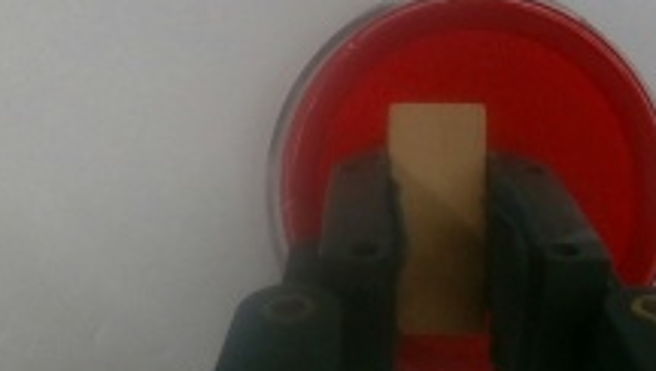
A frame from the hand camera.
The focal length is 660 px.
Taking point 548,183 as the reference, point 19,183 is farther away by 45 millimetres.
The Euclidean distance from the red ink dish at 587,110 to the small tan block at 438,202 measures 50 millimetres.
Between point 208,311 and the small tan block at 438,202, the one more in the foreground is the small tan block at 438,202.
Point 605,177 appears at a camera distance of 126 millimetres.
